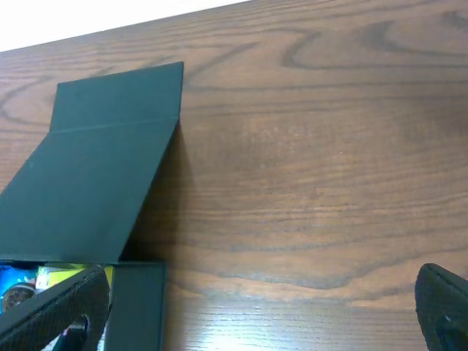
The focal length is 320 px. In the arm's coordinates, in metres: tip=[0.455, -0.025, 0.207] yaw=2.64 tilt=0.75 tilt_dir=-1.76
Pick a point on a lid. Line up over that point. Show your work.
Lid: at (59, 217)
Where the gripper would land: (321, 273)
Error right in the picture: about -0.248 m
Error up in the picture: about 0.050 m
Picture right, in the arm's axes = (cos(yaw), sin(yaw)) = (cos(2.64), sin(2.64)) = (-0.877, 0.481)
Picture up, in the arm's axes = (-sin(yaw), cos(yaw)) = (-0.481, -0.877)
Move = error right * picture right + error up * picture up = -0.248 * (-0.877, 0.481) + 0.050 * (-0.481, -0.877) = (0.193, -0.163) m
Goal = tip + move = (0.455, -0.025) + (0.193, -0.163) = (0.648, -0.188) m
Length of the move = sqrt(0.193^2 + (-0.163)^2) = 0.253 m
Lined up already (within 0.02 m)? 0.253 >= 0.02, so no
